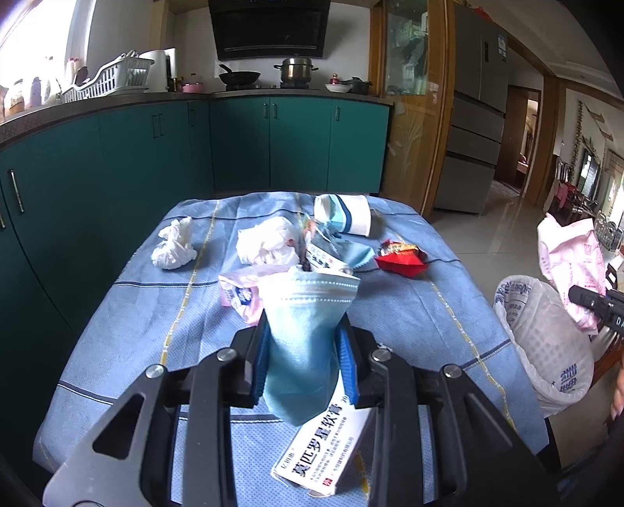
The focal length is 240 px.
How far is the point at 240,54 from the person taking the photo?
57.97 inches

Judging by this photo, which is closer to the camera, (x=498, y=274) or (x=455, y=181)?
(x=498, y=274)

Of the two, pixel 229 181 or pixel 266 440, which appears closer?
pixel 266 440

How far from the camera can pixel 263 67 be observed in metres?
1.591

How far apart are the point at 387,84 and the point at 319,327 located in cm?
204.9

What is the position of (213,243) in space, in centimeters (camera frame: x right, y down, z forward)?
(-13.7, -1.1, 35.2)

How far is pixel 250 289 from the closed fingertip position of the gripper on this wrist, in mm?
69

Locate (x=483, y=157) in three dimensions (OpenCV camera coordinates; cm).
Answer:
(149.4, -77.0, 144.9)

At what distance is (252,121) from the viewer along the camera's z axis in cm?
145.0

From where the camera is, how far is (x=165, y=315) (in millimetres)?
232

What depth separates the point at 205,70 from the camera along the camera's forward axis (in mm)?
1524

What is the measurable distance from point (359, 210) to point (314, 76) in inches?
76.28

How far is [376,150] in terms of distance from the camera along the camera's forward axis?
1622mm

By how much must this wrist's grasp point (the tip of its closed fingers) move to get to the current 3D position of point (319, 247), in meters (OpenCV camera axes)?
(0.018, -0.039, 0.127)

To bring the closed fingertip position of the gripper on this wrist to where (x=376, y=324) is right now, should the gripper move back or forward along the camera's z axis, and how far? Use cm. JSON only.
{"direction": "forward", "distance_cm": 10.5}

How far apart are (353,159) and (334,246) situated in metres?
1.601

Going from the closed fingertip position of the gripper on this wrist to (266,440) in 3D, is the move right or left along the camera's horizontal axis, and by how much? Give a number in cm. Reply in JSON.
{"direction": "left", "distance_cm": 2.6}

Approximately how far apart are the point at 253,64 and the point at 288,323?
2241mm

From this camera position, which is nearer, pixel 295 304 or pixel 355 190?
pixel 295 304

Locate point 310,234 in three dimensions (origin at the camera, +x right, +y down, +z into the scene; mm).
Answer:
(9, -18, 268)

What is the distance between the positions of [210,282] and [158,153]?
0.870m

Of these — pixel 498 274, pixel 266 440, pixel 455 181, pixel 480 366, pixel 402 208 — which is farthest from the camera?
pixel 455 181

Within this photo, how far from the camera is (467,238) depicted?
4.664 feet

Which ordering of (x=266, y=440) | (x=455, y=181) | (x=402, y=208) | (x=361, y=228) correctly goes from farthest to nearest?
(x=455, y=181), (x=402, y=208), (x=361, y=228), (x=266, y=440)

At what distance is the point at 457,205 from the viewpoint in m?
1.692

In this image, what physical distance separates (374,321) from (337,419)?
124 mm

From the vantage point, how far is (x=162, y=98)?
746mm
